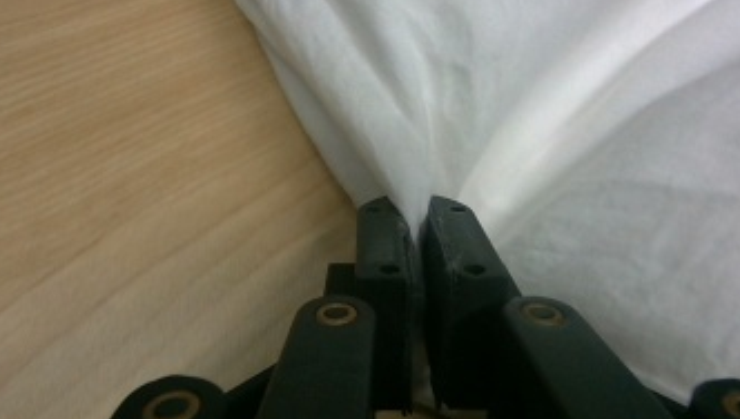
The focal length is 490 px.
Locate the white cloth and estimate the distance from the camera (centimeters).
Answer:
[582,123], 14.0 centimeters

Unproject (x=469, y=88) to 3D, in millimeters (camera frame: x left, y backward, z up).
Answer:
(-27, -134, 33)

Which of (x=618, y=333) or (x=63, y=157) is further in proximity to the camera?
(x=63, y=157)

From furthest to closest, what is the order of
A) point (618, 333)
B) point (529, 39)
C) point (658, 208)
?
point (529, 39)
point (658, 208)
point (618, 333)

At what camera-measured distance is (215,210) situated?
0.398ft

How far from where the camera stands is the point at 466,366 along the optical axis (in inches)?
3.13

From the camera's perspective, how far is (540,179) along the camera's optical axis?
125 millimetres

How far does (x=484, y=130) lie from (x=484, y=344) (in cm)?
6.5

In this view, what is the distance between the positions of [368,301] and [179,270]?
0.184 ft

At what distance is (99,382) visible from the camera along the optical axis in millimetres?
99

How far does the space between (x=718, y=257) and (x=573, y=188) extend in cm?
3.6

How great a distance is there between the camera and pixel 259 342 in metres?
0.107

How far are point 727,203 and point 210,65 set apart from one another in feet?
0.483

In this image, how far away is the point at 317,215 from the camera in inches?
4.91

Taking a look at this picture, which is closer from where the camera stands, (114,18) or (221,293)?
(221,293)

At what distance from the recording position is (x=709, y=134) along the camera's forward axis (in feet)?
0.482

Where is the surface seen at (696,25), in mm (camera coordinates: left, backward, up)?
(-119, -178, 67)

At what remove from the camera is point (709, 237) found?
0.117m
